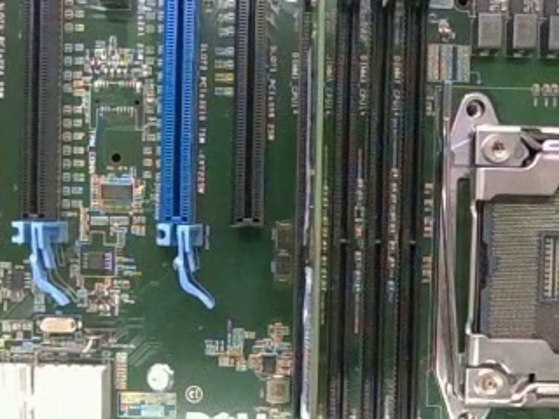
What depth does the camera see the ram at (306, 178) at in centimeters?
20.6 cm

Estimate, in the real 3D scene, the distance from the ram at (306, 178) to pixel (332, 6). [centimeters]
5.2 cm

Please report the distance between the lens and pixel (198, 407). [centimeters]
20.5 cm

What is the distance between the camera and pixel (163, 49) in centimeters?
20.5 cm

please estimate depth for pixel (332, 6)
[centimeters]
20.8 cm

